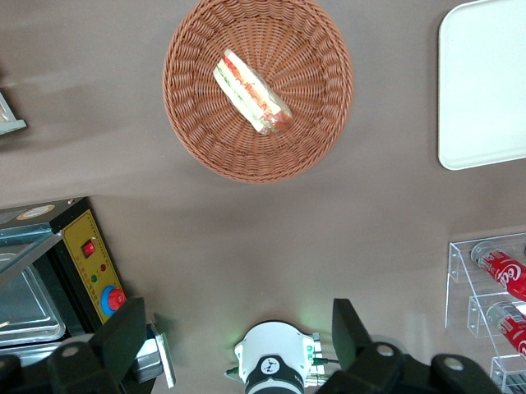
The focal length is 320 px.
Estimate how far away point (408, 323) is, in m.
0.731
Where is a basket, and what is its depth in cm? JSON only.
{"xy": [198, 139], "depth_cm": 54.0}
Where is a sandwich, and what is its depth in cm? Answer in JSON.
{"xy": [251, 92], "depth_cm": 44.9}
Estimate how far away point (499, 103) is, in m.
0.539
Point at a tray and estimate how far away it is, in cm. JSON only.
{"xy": [485, 98], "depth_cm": 53.7}
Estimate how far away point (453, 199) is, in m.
0.610
